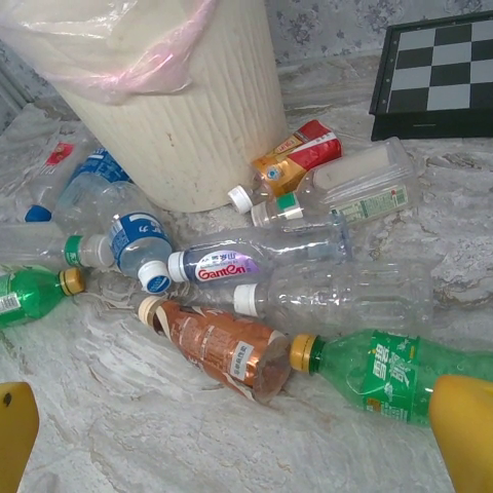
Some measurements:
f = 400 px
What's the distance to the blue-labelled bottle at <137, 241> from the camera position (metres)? 0.423m
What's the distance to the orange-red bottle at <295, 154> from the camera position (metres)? 0.428m
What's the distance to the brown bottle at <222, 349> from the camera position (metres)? 0.318m
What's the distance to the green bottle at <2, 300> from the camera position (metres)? 0.450m
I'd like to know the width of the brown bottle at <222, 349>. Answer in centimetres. 5.1cm
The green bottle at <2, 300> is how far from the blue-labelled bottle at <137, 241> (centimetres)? 17.4cm
